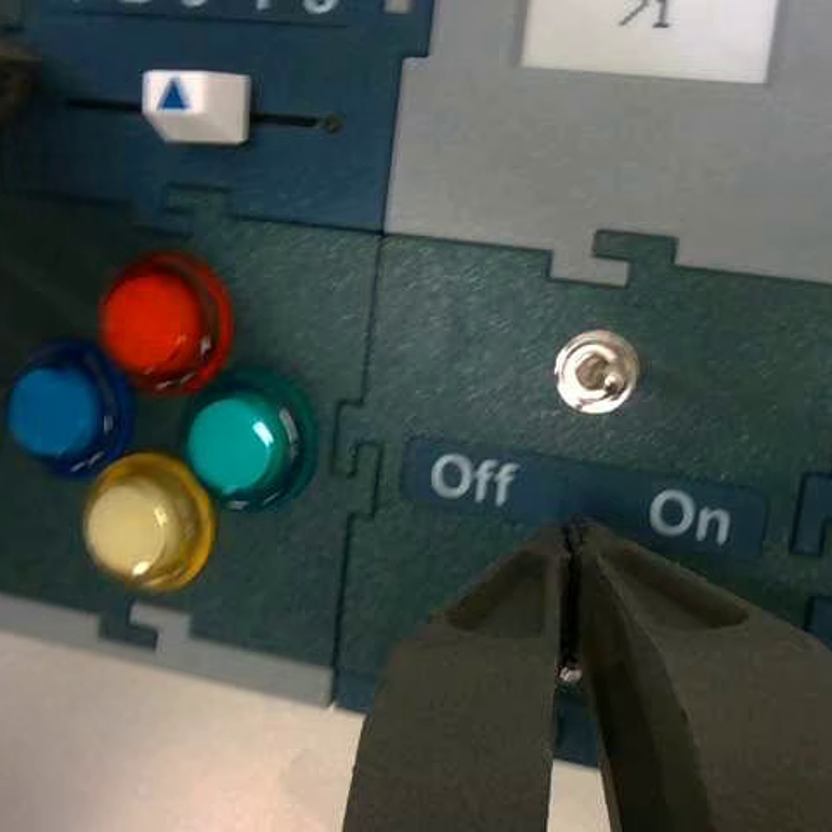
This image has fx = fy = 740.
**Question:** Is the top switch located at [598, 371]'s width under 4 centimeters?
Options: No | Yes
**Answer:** Yes

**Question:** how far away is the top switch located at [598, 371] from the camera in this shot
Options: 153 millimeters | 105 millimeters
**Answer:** 153 millimeters

